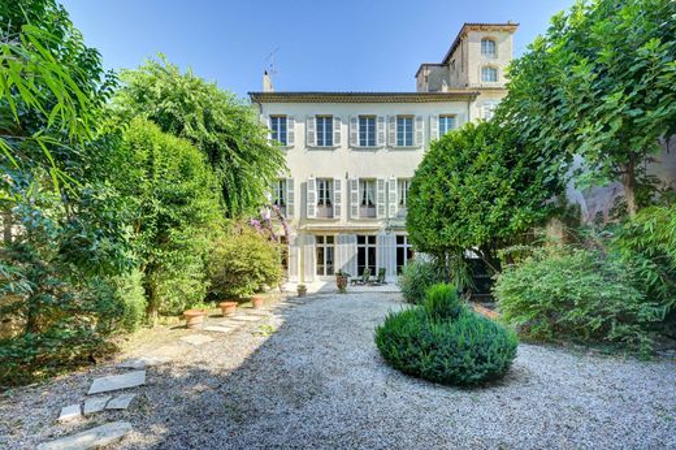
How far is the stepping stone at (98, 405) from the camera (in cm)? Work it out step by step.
Endpoints: (83, 404), (110, 398)
Physical size ≈ 26.0 cm
Size in the image = √((110 − 83)² + (404 − 398)²) = 28 px
Focal length ≈ 280 px
Distance = focal length × physical size ÷ size in the image = 280 × 26.0 ÷ 28 = 260.0 cm
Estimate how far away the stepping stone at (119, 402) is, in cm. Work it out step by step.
Endpoints: (105, 408), (136, 394)
Physical size ≈ 31.2 cm
Size in the image = √((136 − 105)² + (408 − 394)²) = 34 px
Distance = focal length × physical size ÷ size in the image = 280 × 31.2 ÷ 34 = 256.9 cm
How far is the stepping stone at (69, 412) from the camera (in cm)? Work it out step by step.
Endpoints: (58, 416), (81, 410)
Physical size ≈ 20.4 cm
Size in the image = √((81 − 58)² + (416 − 410)²) = 24 px
Distance = focal length × physical size ÷ size in the image = 280 × 20.4 ÷ 24 = 238.0 cm
